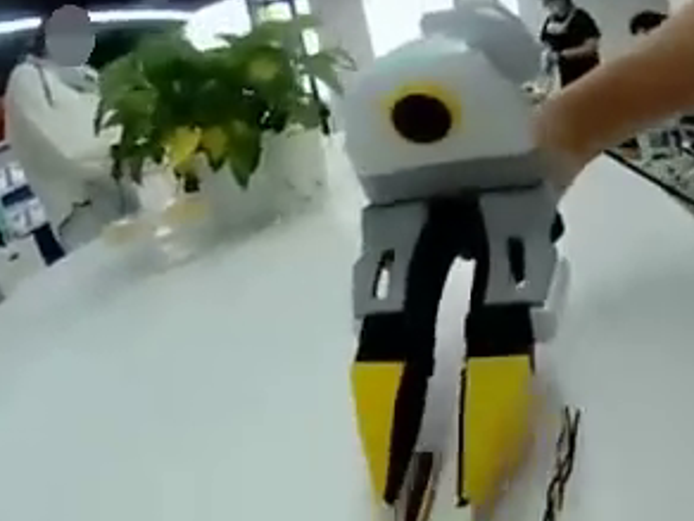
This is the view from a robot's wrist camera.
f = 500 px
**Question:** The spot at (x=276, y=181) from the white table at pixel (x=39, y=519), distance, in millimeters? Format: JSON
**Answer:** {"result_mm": 544}

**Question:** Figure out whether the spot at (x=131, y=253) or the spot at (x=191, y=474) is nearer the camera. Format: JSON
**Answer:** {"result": "spot at (x=191, y=474)"}

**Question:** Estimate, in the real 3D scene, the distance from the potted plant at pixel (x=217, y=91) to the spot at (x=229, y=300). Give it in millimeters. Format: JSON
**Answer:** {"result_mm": 316}

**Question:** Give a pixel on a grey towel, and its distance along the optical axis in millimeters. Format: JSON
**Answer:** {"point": null, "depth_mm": null}

